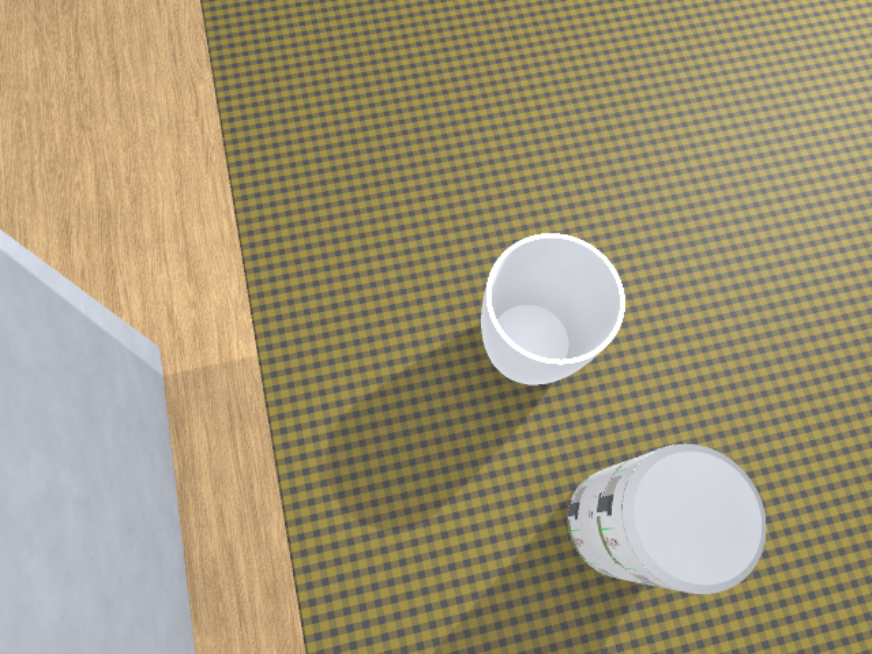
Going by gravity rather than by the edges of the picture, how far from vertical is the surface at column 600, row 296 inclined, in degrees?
2°
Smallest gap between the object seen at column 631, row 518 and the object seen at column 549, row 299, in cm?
5.6cm
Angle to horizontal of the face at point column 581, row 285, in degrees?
86°
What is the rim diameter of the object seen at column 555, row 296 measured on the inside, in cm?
7.1cm
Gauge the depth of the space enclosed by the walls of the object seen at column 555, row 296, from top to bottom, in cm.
8.7cm
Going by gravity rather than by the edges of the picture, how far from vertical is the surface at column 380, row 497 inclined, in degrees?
90°
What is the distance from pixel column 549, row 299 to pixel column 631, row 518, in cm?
17.7cm
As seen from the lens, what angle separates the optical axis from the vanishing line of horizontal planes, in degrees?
72°
